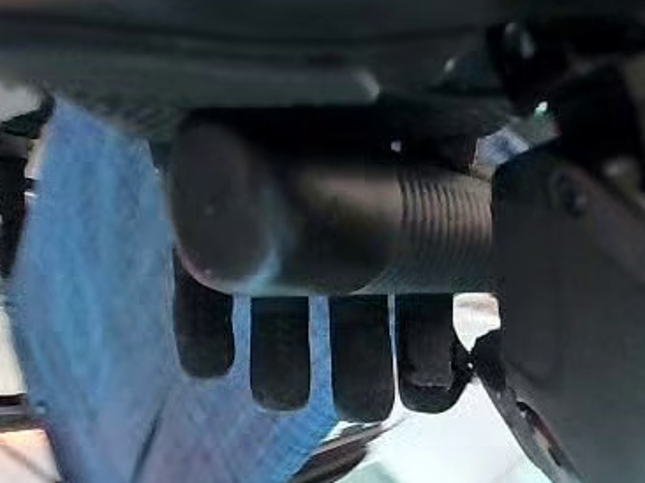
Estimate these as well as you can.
> How much distance separates the camera from the surface at [566, 99]? (Unit: centimeters) Round it. Tell me briefly.
The z-distance from the camera to the surface at [566, 99] is 6 centimetres.
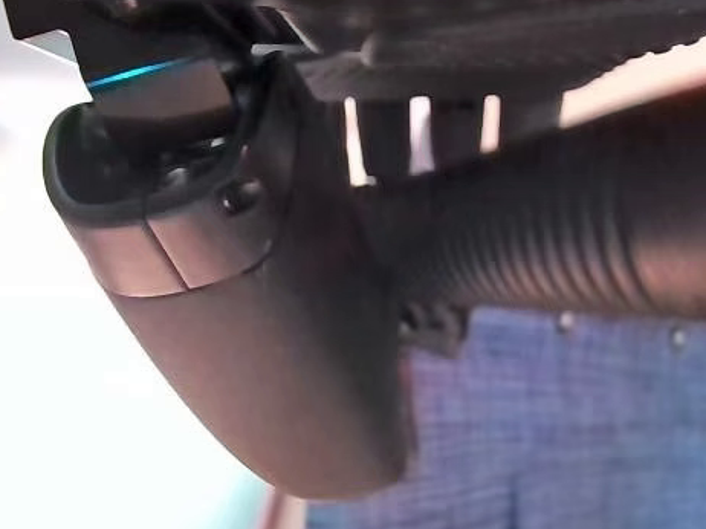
> How much distance separates the camera from the surface at [680, 291]? (Unit: centimeters) Round it. Tell me briefly.
The z-distance from the camera to the surface at [680, 291] is 7 centimetres.
